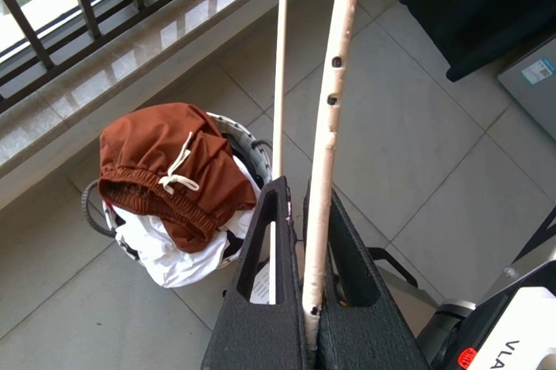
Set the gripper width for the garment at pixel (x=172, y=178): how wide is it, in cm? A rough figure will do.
29 cm or so.
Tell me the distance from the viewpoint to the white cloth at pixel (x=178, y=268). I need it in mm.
Its depth is about 806 mm.
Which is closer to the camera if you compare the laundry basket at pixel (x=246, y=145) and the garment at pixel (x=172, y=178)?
The garment is nearer the lens.
